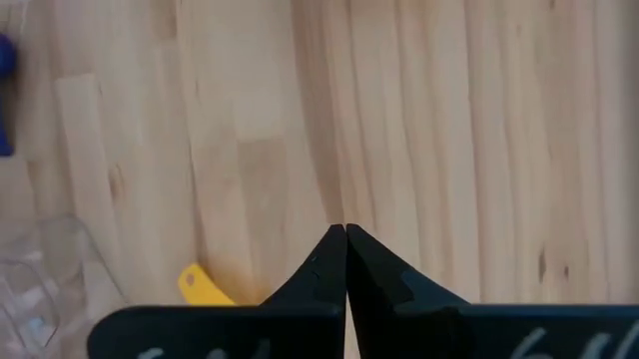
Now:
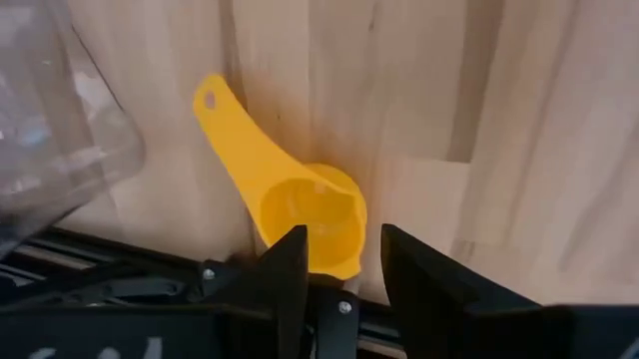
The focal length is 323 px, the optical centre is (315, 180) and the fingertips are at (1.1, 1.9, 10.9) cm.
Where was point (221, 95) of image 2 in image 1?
[197, 275]
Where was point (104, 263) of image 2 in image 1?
out of view
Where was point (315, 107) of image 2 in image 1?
[256, 273]
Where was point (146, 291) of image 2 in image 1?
out of view
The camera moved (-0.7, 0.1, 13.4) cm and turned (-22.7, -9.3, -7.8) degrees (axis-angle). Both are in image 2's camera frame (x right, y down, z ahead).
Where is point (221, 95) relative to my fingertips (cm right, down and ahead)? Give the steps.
In image 1: (197, 275)
Lens distortion: small
Without the rotation = (197, 275) rotated by (22.7, 9.3, 7.8) degrees = (254, 131)
Parallax in y = 131 - 95 = 36 px
Pixels from centre = 131 - 180 = -49 px
Depth = (focal length * move down - pixels from centre * move ahead) / parallax = (323 * 0.1 - (-49) * 13.4) / 36 = (32.3 - (-656.6)) / 36 = 688.9 / 36 = 19.1 cm
Right of the camera = (x - centre x) * depth / focal length = (221 - 315) * 19.1 / 323 = -5.6 cm
Down from the camera = (y - centre y) * depth / focal length = (95 - 180) * 19.1 / 323 = -5.0 cm
Offset = (right, down, depth) - fingertips = (-5.6, -5.0, 19.1) - (1.1, 1.9, 10.9) = (-6.7, -6.9, 8.2) cm
Between the fingers? no
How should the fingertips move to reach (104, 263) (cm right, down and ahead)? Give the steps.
In image 1: out of view, so can't triangulate
Estimated depth: about 28.3 cm
Right of the camera: about -18.7 cm
Down from the camera: about 7.4 cm
Offset = (right, down, depth) - fingertips = (-18.7, 7.4, 28.3) - (1.1, 1.9, 10.9) = (-19.8, 5.5, 17.4) cm
Between the fingers? no
